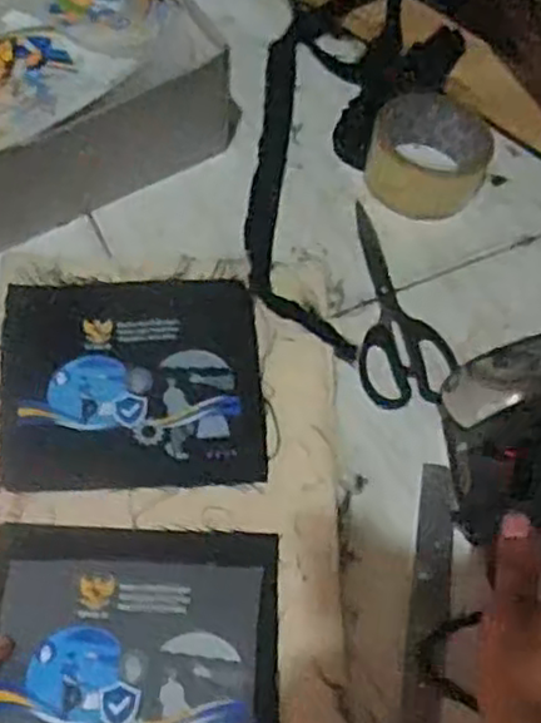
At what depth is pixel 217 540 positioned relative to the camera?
1.762ft

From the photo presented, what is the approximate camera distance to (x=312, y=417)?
1.911 feet

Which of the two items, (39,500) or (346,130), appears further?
(346,130)

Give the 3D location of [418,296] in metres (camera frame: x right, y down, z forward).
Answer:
(0.117, -0.051, 0.667)

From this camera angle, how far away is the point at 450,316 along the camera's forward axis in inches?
26.01

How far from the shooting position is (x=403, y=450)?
59.8 centimetres

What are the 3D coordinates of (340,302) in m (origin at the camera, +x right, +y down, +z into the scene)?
(0.053, -0.045, 0.650)

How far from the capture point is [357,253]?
678 millimetres

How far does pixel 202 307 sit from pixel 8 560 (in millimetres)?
228

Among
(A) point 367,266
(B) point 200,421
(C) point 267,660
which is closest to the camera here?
(C) point 267,660

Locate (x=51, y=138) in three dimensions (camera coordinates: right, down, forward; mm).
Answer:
(-149, -151, 581)

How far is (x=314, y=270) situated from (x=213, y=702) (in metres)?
0.33

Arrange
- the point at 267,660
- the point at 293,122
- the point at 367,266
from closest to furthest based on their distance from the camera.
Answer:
the point at 267,660
the point at 367,266
the point at 293,122

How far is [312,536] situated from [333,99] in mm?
409

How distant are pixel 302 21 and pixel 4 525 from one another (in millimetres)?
531

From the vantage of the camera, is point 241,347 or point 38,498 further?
point 241,347

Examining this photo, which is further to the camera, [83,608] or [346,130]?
[346,130]

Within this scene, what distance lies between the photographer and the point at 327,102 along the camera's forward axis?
29.75 inches

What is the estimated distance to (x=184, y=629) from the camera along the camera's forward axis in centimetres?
50.5

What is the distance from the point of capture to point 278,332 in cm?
61.6

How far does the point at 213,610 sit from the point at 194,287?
24.9 centimetres

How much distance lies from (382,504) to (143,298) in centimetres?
23.2

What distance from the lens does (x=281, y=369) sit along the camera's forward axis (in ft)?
1.96
